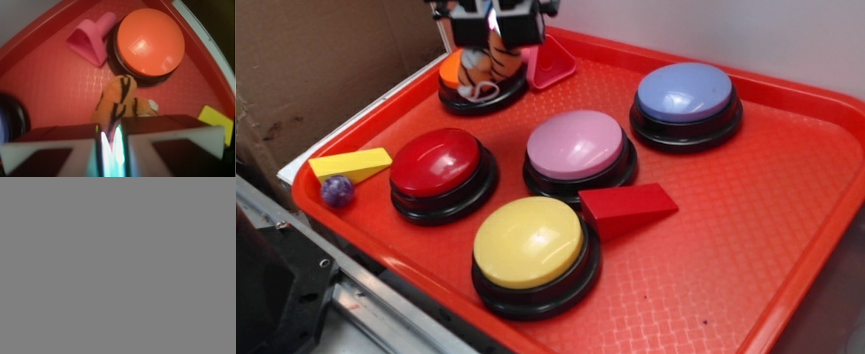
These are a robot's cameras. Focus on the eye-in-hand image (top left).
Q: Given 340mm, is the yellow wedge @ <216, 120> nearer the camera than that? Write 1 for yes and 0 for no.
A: 1
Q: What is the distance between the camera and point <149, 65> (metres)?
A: Roughly 0.117m.
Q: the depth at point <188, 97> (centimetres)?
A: Roughly 15.7cm.
